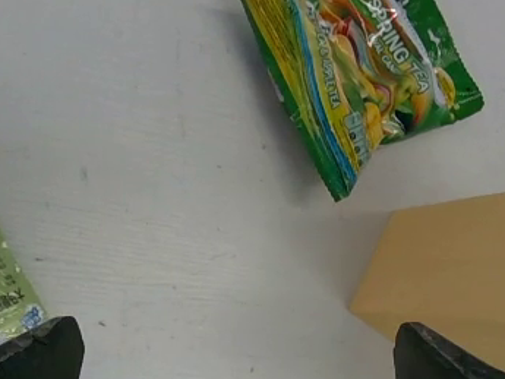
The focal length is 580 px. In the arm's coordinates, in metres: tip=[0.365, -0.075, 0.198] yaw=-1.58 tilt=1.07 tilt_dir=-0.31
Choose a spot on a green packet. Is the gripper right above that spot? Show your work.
Green packet: pixel (369, 73)
Where the gripper would land: (87, 332)
Gap right in the picture ≈ 0.159 m
Gap up in the picture ≈ 0.164 m
Picture right, in the arm's axes = (cos(yaw), sin(yaw)) = (cos(-1.58), sin(-1.58)) = (-0.009, -1.000)
Picture up, in the arm's axes = (-sin(yaw), cos(yaw)) = (1.000, -0.009)
Move = gap right · picture right + gap up · picture up = 0.159 · (-0.009, -1.000) + 0.164 · (1.000, -0.009) = (0.163, -0.160) m
New position = tip + move = (0.365, -0.075) + (0.163, -0.160) = (0.528, -0.235) m
Distance to move = √(0.163² + (-0.160)²) = 0.228 m
Lined up (within 0.02 m)? 0.228 ≥ 0.02, so no
